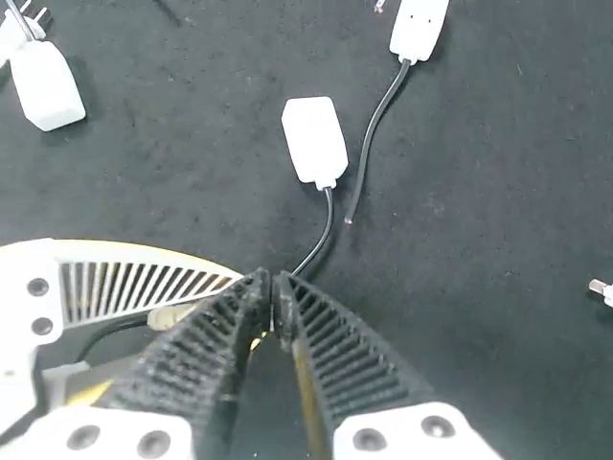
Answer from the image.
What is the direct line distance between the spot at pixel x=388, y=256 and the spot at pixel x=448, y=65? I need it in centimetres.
Best guess: 13.5 centimetres.

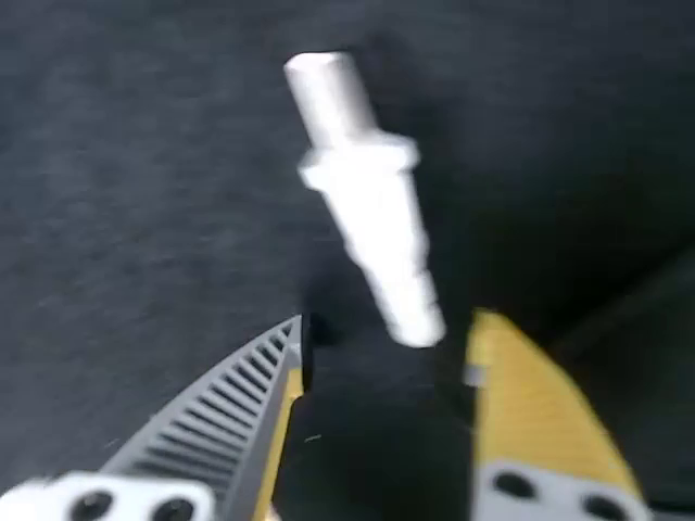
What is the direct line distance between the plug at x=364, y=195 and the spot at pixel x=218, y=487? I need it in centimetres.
Best guess: 6.0 centimetres.

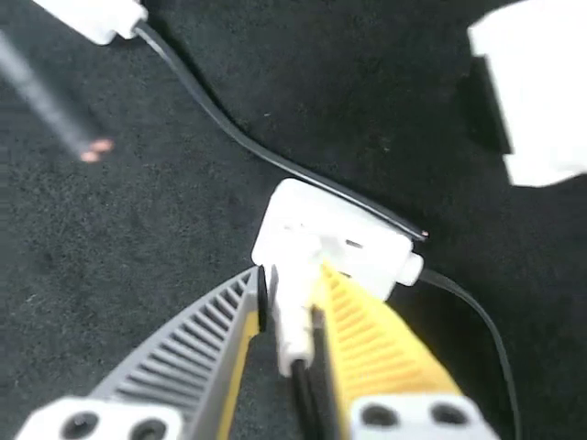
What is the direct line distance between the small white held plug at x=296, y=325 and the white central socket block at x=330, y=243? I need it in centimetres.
Best guess: 3.8 centimetres.

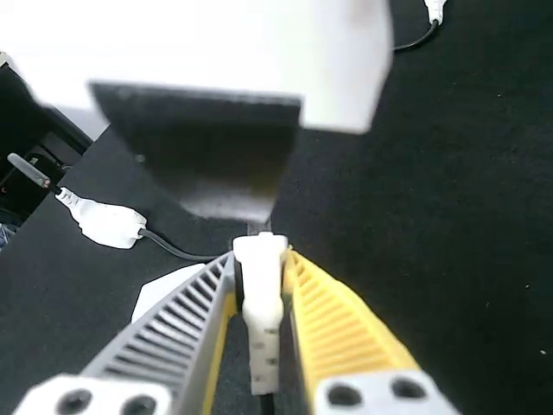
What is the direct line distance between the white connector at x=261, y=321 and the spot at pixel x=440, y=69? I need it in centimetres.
Best guess: 24.2 centimetres.

